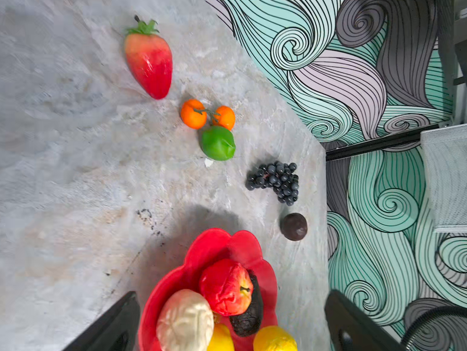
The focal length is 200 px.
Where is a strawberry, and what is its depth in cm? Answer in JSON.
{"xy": [147, 50], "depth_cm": 25.4}
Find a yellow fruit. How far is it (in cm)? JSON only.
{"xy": [274, 342], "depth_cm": 26.0}
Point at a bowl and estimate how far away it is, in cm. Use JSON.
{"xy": [213, 247], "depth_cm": 30.1}
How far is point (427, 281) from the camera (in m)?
0.569
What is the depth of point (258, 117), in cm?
49.6
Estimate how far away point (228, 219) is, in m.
0.374
